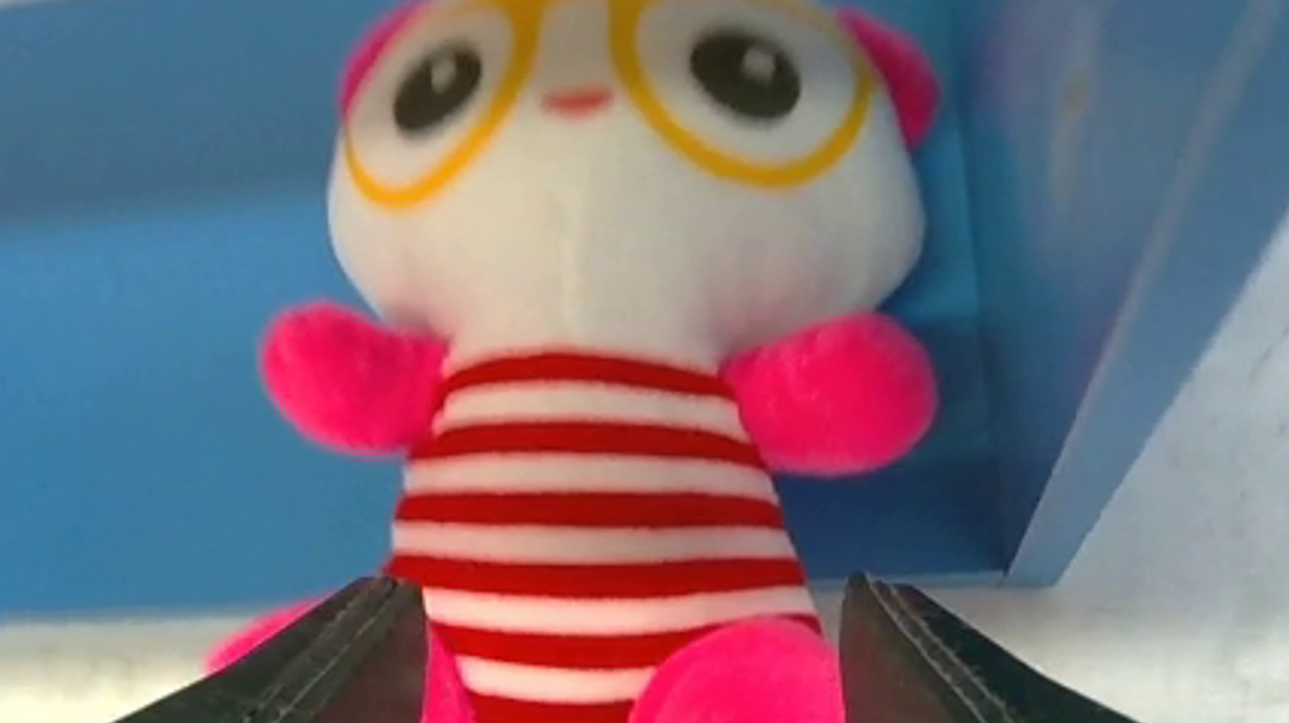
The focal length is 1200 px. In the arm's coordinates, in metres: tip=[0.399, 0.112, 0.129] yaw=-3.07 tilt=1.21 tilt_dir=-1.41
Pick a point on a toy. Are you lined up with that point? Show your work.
Toy: at (627, 208)
Going straight down, the gripper lands at: (688, 658)
Error right in the picture ≈ -0.010 m
Error up in the picture ≈ 0.083 m
Picture right, in the arm's axes = (cos(yaw), sin(yaw)) = (cos(-3.07), sin(-3.07)) = (-0.997, -0.072)
Picture up, in the arm's axes = (-sin(yaw), cos(yaw)) = (0.072, -0.997)
Move = error right × picture right + error up × picture up = -0.010 × (-0.997, -0.072) + 0.083 × (0.072, -0.997) = (0.016, -0.082) m
Goal = tip + move = (0.399, 0.112) + (0.016, -0.082) = (0.415, 0.030) m
Length of the move = √(0.016² + (-0.082)²) = 0.084 m
Lined up (within 0.02 m)? 0.084 ≥ 0.02, so no
